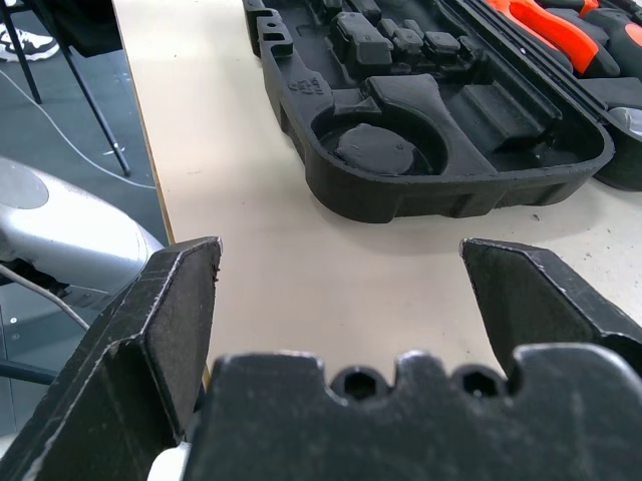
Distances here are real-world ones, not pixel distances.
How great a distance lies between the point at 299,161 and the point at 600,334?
0.14 metres

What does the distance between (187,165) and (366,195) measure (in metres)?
0.08

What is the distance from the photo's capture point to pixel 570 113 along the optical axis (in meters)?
0.19

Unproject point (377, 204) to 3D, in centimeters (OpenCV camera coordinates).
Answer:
(2.3, -1.2, 14.9)

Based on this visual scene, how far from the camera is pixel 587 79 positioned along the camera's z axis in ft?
0.74

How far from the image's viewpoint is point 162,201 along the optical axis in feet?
0.52

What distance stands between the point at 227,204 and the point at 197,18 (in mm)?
178

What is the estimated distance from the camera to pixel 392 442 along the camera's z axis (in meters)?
0.04

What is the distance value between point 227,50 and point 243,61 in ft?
0.05

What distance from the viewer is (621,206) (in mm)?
190

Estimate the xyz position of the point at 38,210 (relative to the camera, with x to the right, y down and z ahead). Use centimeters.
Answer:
(-22.6, -2.1, 31.9)

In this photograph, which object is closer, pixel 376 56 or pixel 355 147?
pixel 355 147

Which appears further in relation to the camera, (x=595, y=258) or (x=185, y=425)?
(x=595, y=258)

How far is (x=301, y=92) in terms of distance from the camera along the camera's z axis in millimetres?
182

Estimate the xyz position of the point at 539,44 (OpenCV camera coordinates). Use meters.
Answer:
(0.135, -0.117, 0.240)

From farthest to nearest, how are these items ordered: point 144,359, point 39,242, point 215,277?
1. point 39,242
2. point 215,277
3. point 144,359

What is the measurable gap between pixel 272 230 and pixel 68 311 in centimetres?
31.9

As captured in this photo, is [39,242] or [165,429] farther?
[39,242]

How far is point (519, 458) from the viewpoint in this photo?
0.125ft

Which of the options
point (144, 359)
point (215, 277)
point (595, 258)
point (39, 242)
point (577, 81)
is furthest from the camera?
point (39, 242)

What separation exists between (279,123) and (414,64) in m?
0.09

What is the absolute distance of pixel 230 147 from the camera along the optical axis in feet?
0.61

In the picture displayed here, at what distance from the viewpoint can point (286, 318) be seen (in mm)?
131
